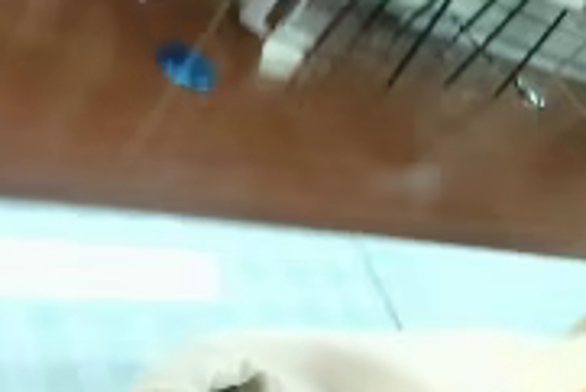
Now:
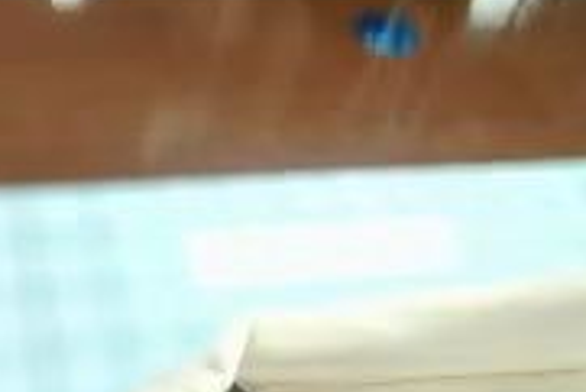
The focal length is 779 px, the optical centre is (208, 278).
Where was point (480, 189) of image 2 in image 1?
[276, 250]
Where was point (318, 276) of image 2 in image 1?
[117, 323]
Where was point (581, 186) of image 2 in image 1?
[361, 259]
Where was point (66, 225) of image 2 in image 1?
out of view
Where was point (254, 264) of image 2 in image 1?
[51, 301]
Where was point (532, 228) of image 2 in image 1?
[318, 295]
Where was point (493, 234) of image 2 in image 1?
[285, 297]
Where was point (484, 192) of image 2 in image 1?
[279, 253]
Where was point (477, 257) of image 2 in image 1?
[269, 318]
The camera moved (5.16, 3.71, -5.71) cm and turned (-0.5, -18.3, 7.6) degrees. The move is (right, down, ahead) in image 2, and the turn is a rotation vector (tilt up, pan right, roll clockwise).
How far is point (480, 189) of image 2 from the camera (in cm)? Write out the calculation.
Same point in image 1: (276, 250)
Lens distortion: small
With the camera's turn undone = (276, 250) rotated by (0.5, 18.3, -7.6) degrees = (537, 214)
Parallax in x = 537 - 480 = 57 px
Pixels from centre = 537 - 208 = 329 px
Depth = (focal length * move right - pixels from centre * move ahead) / parallax = (779 * 5.16 - 329 * (-5.71)) / 57 = (4019.64 - (-1878.59)) / 57 = 5898.23 / 57 = 103.5 cm
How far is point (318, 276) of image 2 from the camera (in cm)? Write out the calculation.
Same point in image 1: (117, 323)
Lens distortion: small
With the camera's turn undone = (117, 323) rotated by (0.5, 18.3, -7.6) degrees = (374, 312)
Parallax in x = 374 - 318 = 56 px
Pixels from centre = 374 - 208 = 166 px
Depth = (focal length * move right - pixels from centre * move ahead) / parallax = (779 * 5.16 - 166 * (-5.71)) / 56 = (4019.64 - (-947.86)) / 56 = 4967.5 / 56 = 88.7 cm
